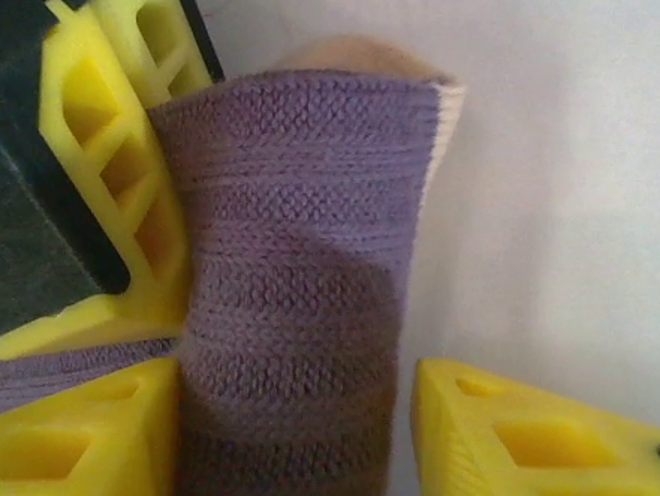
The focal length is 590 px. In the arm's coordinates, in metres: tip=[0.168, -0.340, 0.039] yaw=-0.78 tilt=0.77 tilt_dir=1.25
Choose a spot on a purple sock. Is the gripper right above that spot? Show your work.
Purple sock: at (295, 262)
Spot straight below the gripper: (297, 390)
Offset right in the image ≈ 0.007 m
Offset up in the image ≈ 0.018 m
Image right, in the arm's axes = (cos(yaw), sin(yaw)) = (cos(-0.78), sin(-0.78)) = (0.711, -0.703)
Image up, in the arm's axes = (-sin(yaw), cos(yaw)) = (0.703, 0.711)
Move = offset right × image right + offset up × image up = 0.007 × (0.711, -0.703) + 0.018 × (0.703, 0.711) = (0.018, 0.008) m
Target = tip + move = (0.168, -0.340) + (0.018, 0.008) = (0.186, -0.332) m
Distance to move = √(0.018² + 0.008²) = 0.01970 m
Lined up (within 0.02 m)? 0.01970 < 0.02, so yes
